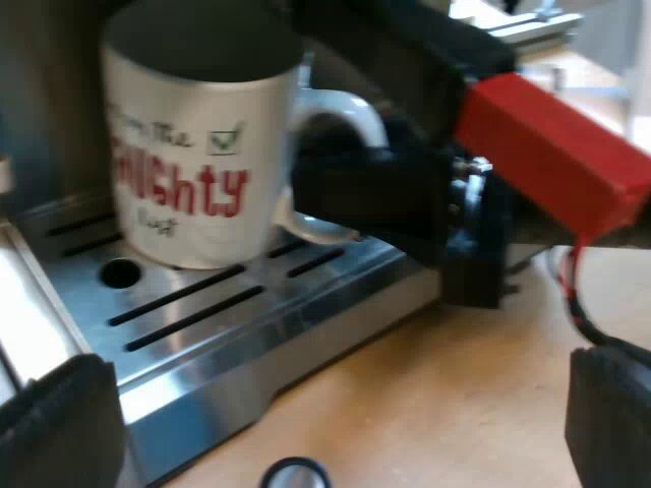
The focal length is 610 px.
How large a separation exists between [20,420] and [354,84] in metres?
0.323

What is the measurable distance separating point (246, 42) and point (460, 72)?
12.5 centimetres

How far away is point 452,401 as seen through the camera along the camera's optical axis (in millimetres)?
321

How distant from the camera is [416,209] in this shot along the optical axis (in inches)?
9.48

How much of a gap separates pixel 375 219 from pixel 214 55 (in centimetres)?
9.3

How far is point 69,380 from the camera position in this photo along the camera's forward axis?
0.102 m

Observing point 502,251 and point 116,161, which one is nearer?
point 502,251

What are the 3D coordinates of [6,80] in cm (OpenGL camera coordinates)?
(-13.0, 7.1, -24.7)

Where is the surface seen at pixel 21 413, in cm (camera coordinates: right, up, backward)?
(-4.6, -2.3, -9.1)

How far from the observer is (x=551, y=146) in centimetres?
13.9

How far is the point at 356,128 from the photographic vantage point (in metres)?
0.247

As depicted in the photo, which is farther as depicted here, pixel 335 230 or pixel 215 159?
pixel 335 230

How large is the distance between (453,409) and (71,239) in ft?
0.667

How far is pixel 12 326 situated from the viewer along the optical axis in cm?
25.0

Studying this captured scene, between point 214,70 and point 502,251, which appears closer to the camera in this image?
point 502,251

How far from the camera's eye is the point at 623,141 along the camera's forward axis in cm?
14.3

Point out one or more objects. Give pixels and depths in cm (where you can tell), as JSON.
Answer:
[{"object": "mug", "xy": [193, 153], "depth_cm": 23.7}, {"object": "small dark ring", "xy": [295, 474]}]

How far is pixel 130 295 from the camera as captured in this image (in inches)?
10.47
